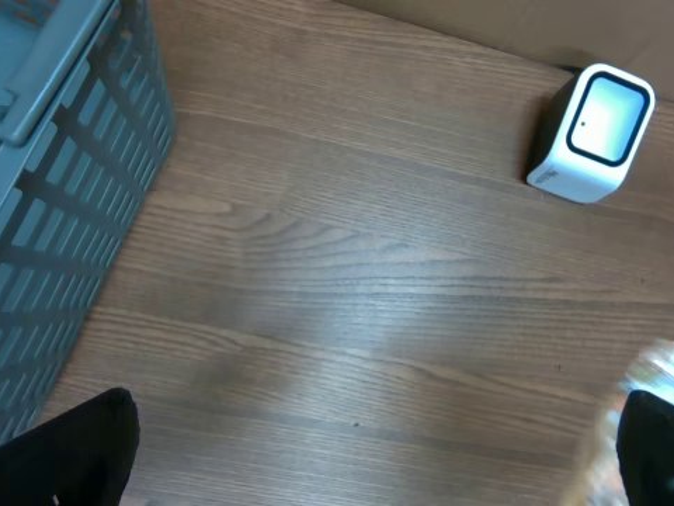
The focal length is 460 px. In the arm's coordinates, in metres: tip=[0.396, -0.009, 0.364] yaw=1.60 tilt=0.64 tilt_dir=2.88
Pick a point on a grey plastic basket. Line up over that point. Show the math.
Grey plastic basket: pixel (30, 215)
Spot straight below the gripper: (290, 343)
Error right in the image: about -0.144 m
Error up in the image: about 0.073 m
Image right, in the arm's axes = (cos(yaw), sin(yaw)) = (cos(1.60), sin(1.60)) = (-0.029, 1.000)
Image up, in the arm's axes = (-sin(yaw), cos(yaw)) = (-1.000, -0.029)
Move = error right * image right + error up * image up = -0.144 * (-0.029, 1.000) + 0.073 * (-1.000, -0.029) = (-0.069, -0.146) m
New position = tip + move = (0.396, -0.009) + (-0.069, -0.146) = (0.327, -0.155) m
Distance to move = sqrt((-0.069)^2 + (-0.146)^2) = 0.161 m
Lined up already (within 0.02 m)? 0.161 >= 0.02, so no
